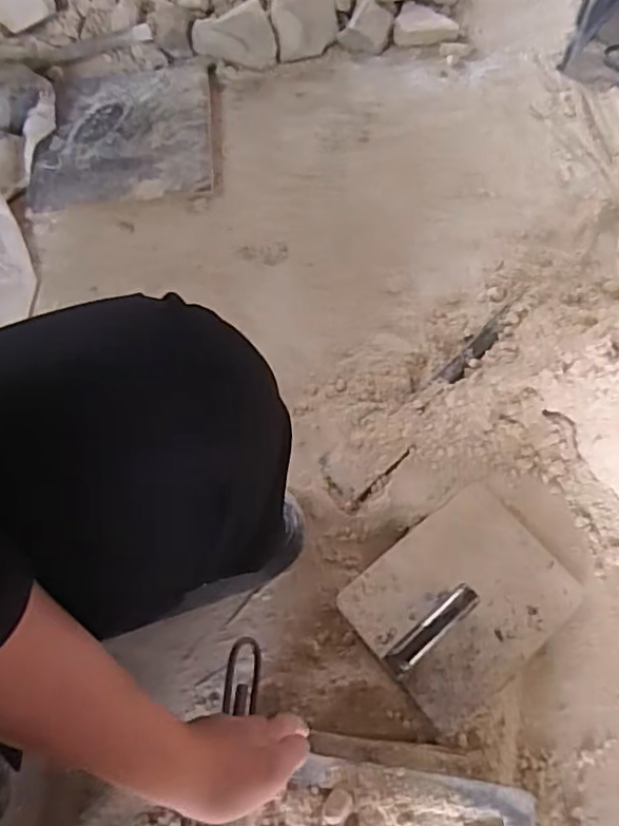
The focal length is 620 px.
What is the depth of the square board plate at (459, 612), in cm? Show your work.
Edges: (390, 675), (535, 537)
Actual span ~ 19.5 cm
Span in pixels = sqrt((535 - 390)**2 + (675 - 537)**2) = 200 px
Depth = focal length * actual span / span in pixels = 620 * 19.5 / 200 = 60.5 cm
